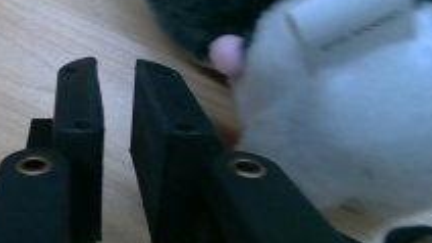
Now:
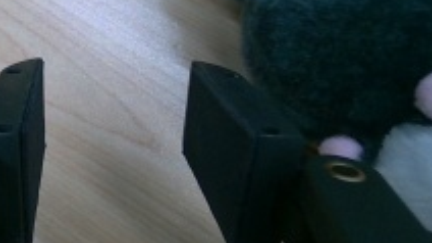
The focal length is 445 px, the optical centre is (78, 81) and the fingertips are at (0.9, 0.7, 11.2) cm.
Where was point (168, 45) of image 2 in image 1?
[91, 13]
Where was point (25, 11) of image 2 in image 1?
out of view
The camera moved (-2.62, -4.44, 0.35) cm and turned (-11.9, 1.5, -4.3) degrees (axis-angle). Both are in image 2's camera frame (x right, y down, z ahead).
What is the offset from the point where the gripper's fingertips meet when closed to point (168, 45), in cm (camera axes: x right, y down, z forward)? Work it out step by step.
Match in image 1: (91, 13)
Lens distortion: small
Corrected for the turn = (91, 13) rotated by (11.9, -1.5, 4.3) degrees = (89, -85)
Shift in y = -85 - 45 = -130 px
Pixels from centre = -85 - 81 = -166 px
Depth = (focal length · move down - pixels from centre · move ahead) / shift = (445 · (-4.44) - (-166) · 0.35) / (-130) = (-1975.8 - (-58.1)) / (-130) = -1917.7 / (-130) = 14.8 cm
Right of the camera = (x - centre x) · depth / focal length = (168 - 78) · 14.8 / 445 = 3.0 cm
Down from the camera = (y - centre y) · depth / focal length = (45 - 81) · 14.8 / 445 = -1.2 cm
Offset = (right, down, depth) - fingertips = (3.0, -1.2, 14.8) - (0.9, 0.7, 11.2) = (2.1, -1.9, 3.6) cm
Is that point where the fingertips would close? no
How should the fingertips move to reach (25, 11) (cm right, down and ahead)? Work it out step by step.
Match in image 1: out of view, so can't triangulate
Depth by eye ≈ 15.4 cm
Right of the camera = (x - centre x) · depth / focal length = (25 - 78) · 15.4 / 445 = -1.8 cm
Down from the camera = (y - centre y) · depth / focal length = (11 - 81) · 15.4 / 445 = -2.4 cm
Offset = (right, down, depth) - fingertips = (-1.8, -2.4, 15.4) - (0.9, 0.7, 11.2) = (-2.7, -3.1, 4.2) cm
Is that point where the fingertips would close? no
